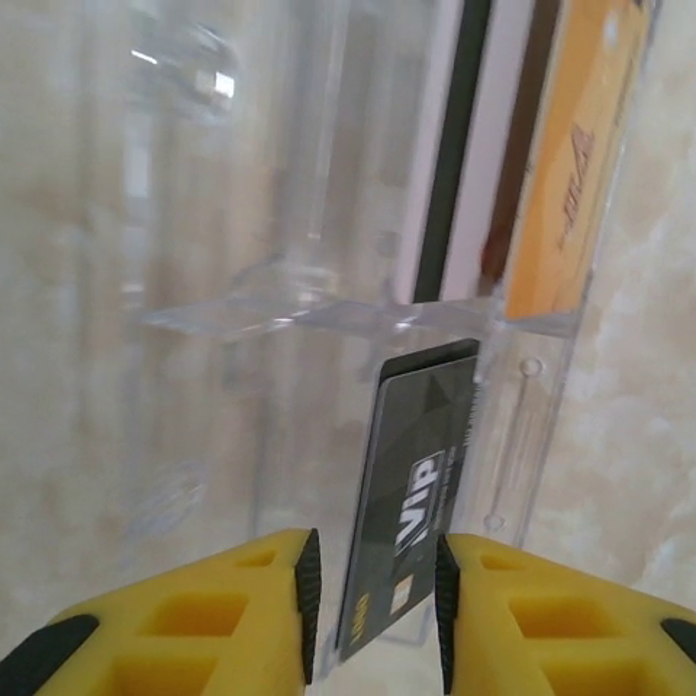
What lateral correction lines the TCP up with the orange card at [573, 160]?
Around 2.0 in to the right.
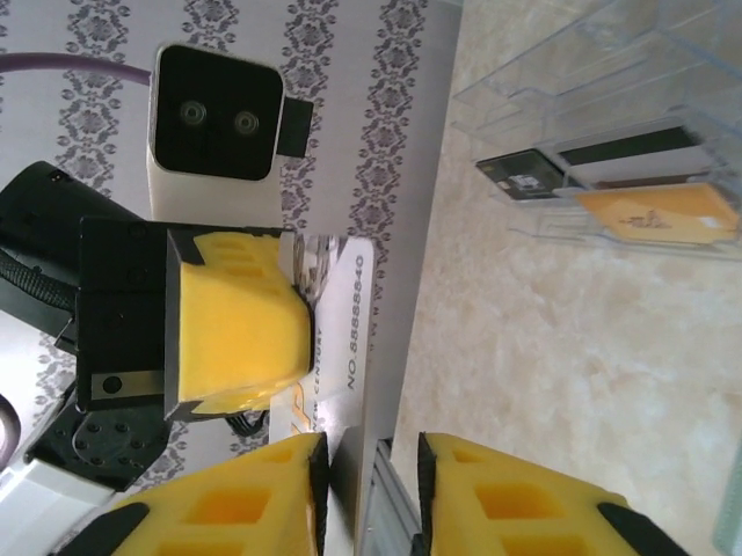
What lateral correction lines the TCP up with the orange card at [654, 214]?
Around 6.0 in to the right.
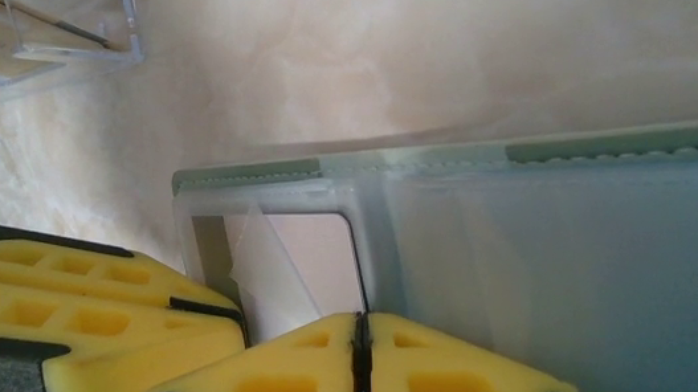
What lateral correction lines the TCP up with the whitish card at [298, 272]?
Around 0.5 in to the left.
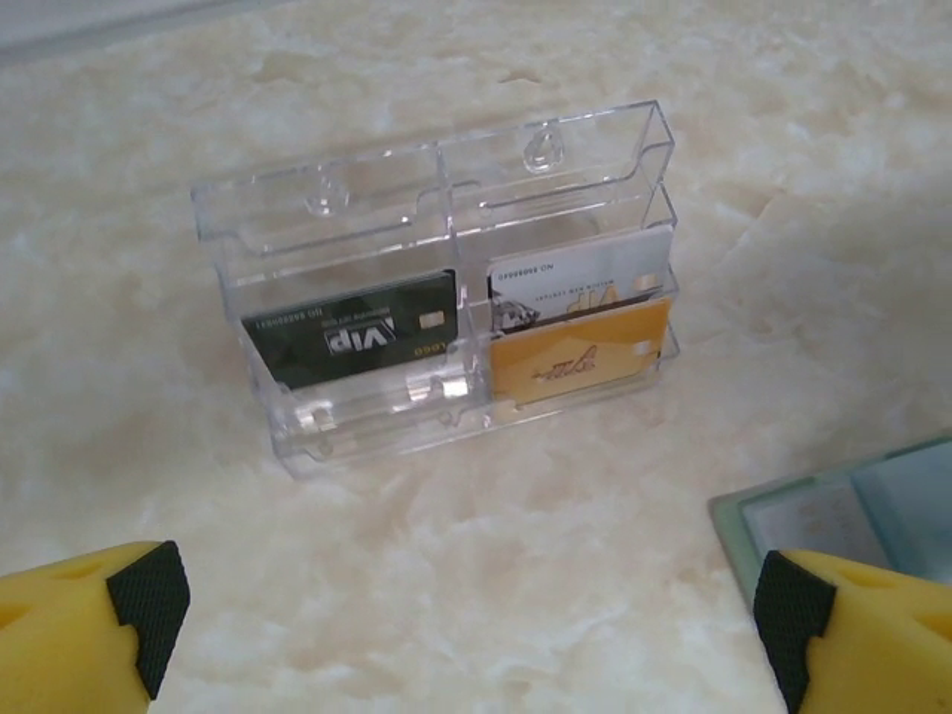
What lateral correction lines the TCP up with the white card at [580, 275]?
Around 1.9 in to the right.
